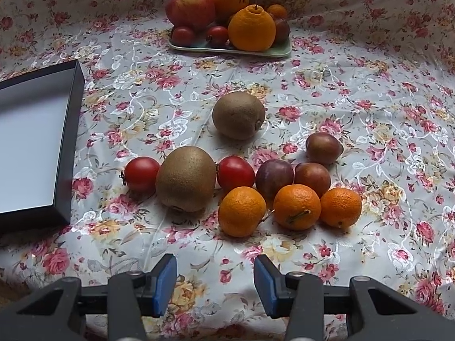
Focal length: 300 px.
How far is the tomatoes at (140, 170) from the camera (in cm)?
26.9
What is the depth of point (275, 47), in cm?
40.9
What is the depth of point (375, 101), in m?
0.358
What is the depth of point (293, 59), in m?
0.396
